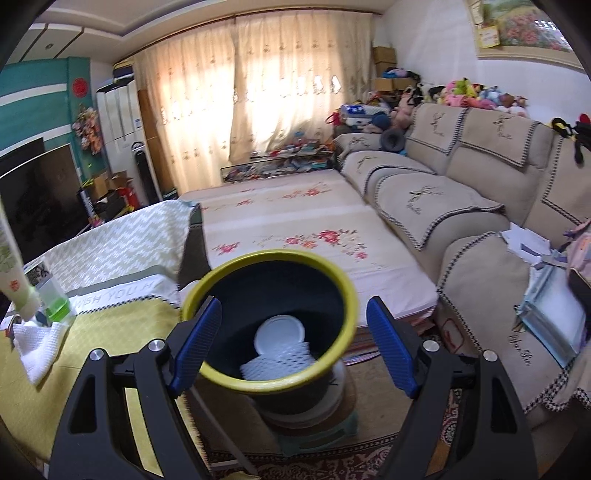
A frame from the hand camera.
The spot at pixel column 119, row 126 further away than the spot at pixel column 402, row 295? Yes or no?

Yes.

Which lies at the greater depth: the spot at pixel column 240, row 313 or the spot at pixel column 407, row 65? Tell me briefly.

I think the spot at pixel column 407, row 65.

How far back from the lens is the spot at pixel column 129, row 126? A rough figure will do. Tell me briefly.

Roughly 1.8 metres.

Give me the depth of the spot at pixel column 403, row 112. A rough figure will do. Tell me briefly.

1.8 metres.

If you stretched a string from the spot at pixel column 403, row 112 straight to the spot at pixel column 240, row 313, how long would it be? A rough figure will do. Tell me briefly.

The distance is about 2.3 metres.

